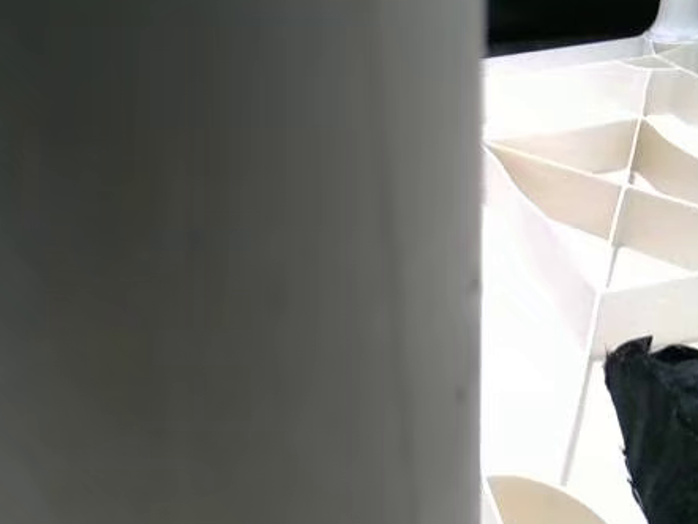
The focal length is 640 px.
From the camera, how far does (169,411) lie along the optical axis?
48 mm

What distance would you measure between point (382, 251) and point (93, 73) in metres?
0.023

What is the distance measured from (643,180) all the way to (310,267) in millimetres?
371

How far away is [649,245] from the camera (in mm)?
302

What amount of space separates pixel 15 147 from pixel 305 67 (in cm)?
2.0

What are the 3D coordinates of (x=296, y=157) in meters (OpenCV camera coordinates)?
(-0.004, -0.007, 0.043)

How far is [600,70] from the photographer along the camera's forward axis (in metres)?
0.451

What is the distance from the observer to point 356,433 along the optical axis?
2.02 inches

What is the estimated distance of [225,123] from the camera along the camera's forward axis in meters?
0.041

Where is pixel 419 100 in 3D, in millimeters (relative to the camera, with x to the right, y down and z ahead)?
(5, -12, 49)

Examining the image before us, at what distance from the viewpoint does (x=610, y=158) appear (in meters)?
0.381

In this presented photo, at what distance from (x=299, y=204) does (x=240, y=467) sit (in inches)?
0.85

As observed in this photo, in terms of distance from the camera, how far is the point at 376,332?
0.050 meters

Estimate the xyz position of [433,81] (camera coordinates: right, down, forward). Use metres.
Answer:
(0.007, -0.014, 0.049)

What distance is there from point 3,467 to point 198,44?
37mm

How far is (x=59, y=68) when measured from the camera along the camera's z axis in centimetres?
4.1

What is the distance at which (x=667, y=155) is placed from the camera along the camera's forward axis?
1.191 ft
